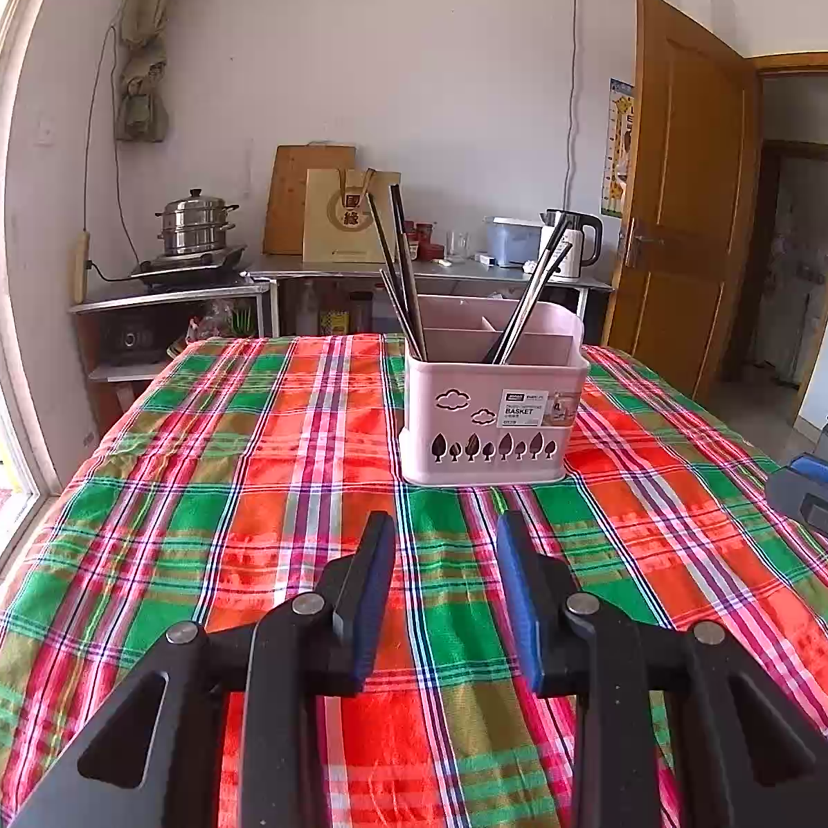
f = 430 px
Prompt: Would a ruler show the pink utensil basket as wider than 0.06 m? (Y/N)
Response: Y

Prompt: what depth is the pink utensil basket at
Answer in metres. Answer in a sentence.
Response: In camera coordinates, the pink utensil basket has a depth of 0.341 m.

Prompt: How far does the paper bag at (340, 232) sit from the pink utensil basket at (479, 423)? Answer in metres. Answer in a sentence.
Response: Measured in 3D, the distance from the pink utensil basket at (479, 423) to the paper bag at (340, 232) is 1.184 m.

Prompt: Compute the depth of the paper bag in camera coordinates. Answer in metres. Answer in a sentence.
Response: As far as I can tell, the paper bag is 1.286 m from the camera.

